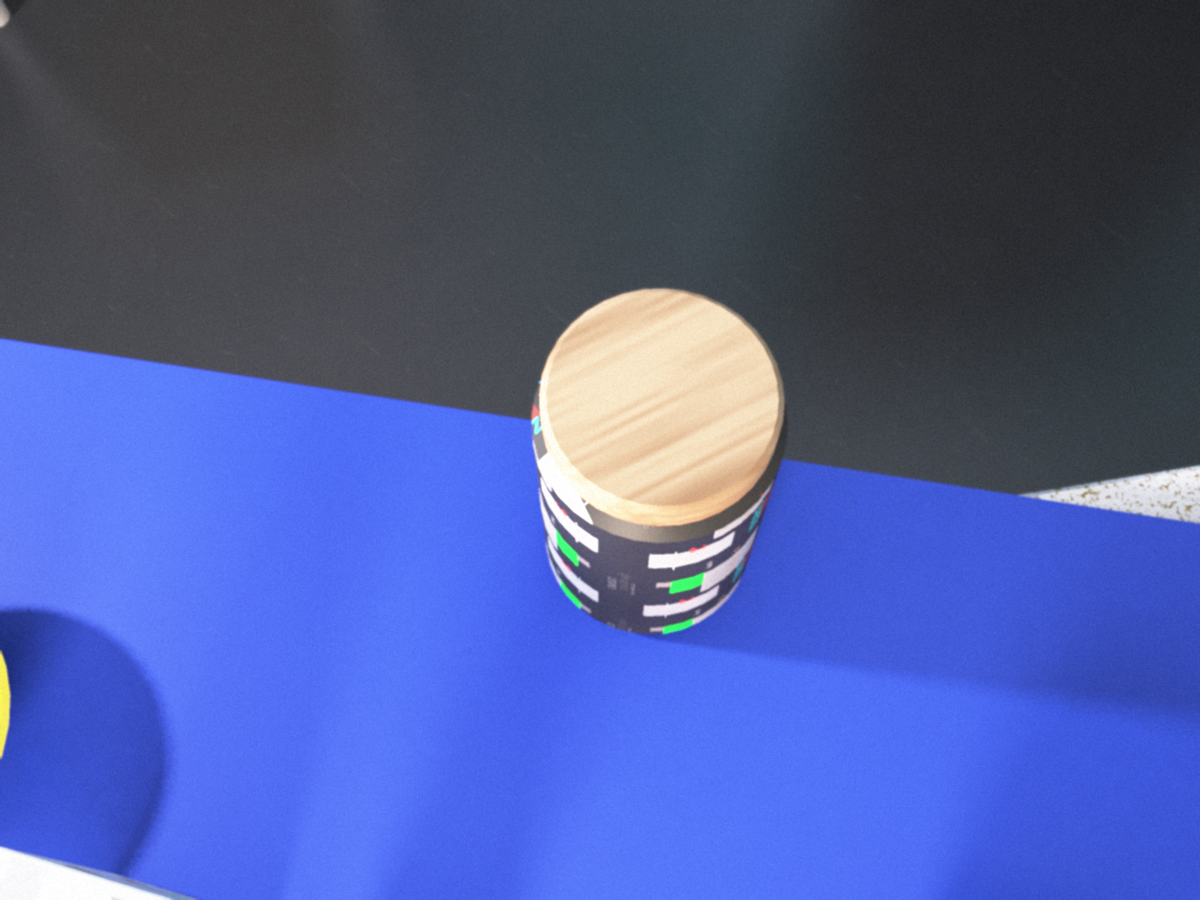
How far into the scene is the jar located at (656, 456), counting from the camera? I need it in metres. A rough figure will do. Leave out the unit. 0.43
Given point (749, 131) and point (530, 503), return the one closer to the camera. point (530, 503)
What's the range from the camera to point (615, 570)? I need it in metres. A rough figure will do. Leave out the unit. 0.48
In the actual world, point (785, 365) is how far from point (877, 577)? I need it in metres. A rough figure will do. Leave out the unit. 0.85
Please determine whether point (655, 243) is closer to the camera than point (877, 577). no
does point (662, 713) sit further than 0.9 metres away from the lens no
